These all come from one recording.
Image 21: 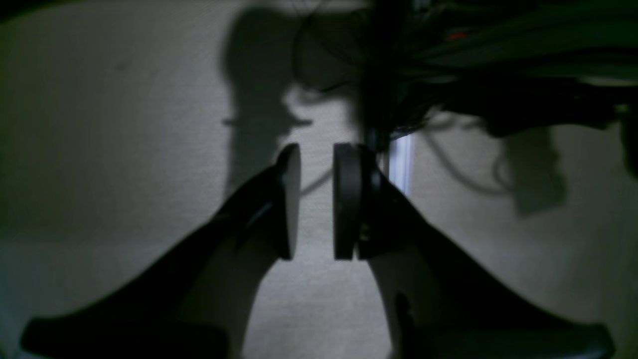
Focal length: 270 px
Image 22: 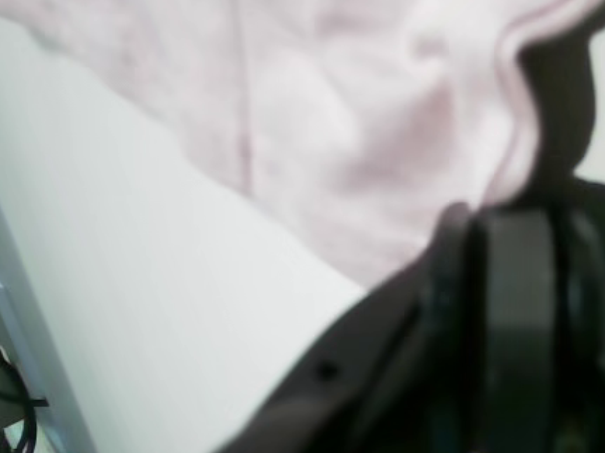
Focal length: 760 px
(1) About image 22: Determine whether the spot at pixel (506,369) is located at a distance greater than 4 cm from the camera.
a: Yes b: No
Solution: a
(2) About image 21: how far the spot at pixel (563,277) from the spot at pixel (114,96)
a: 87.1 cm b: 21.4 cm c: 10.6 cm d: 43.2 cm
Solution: d
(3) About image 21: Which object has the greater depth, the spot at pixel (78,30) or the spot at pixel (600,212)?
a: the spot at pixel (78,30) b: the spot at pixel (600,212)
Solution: b
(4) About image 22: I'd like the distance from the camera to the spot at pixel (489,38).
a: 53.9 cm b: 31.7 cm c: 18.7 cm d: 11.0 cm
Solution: d
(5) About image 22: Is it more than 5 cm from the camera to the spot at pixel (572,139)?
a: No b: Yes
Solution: b
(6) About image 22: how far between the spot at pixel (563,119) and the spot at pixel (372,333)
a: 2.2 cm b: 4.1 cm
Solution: b
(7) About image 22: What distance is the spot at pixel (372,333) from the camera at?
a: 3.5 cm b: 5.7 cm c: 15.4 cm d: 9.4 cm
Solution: d
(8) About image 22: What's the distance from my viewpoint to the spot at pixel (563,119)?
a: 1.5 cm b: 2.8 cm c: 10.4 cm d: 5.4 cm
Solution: c
